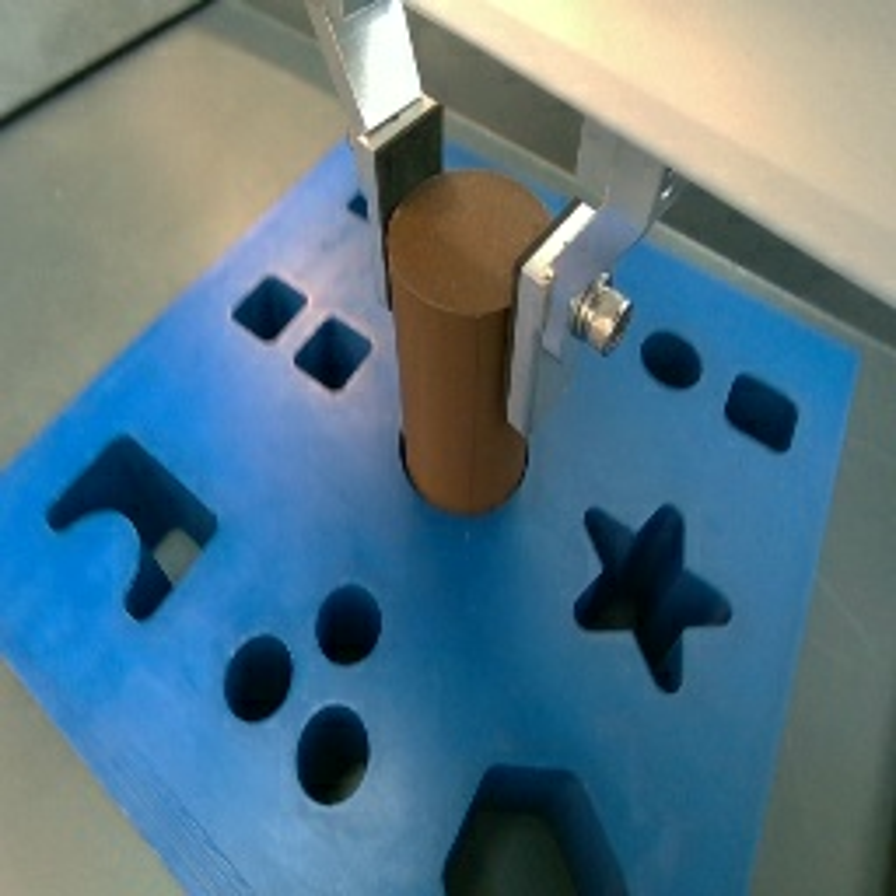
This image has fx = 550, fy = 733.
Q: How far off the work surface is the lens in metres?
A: 0.198
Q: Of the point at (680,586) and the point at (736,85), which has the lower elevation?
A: point at (680,586)
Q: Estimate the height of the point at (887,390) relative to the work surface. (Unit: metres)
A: 0.000
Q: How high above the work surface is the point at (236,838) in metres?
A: 0.051
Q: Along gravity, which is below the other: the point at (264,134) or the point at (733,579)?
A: point at (264,134)
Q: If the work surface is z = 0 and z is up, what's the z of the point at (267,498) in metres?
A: 0.050
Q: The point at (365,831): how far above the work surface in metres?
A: 0.051
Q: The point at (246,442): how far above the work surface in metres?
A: 0.050
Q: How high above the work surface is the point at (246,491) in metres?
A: 0.050
